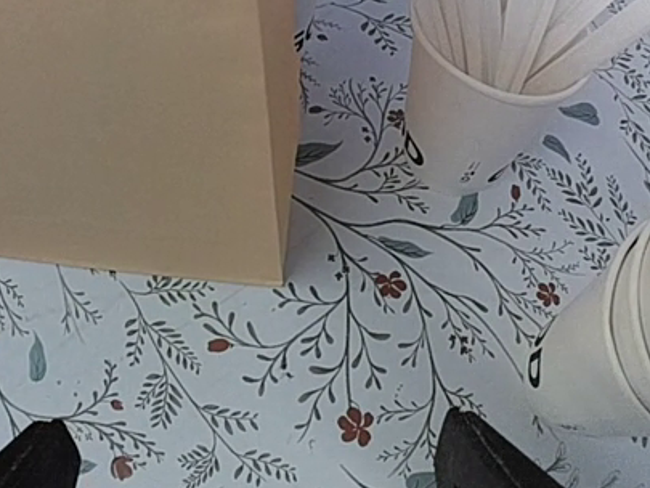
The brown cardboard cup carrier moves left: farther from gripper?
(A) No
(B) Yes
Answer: (B)
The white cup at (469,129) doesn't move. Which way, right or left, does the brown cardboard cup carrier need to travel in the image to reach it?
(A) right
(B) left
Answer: (A)
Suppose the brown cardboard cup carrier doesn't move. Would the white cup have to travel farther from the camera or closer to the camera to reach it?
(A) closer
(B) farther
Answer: (A)
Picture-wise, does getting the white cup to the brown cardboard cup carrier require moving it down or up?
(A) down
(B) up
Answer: (B)
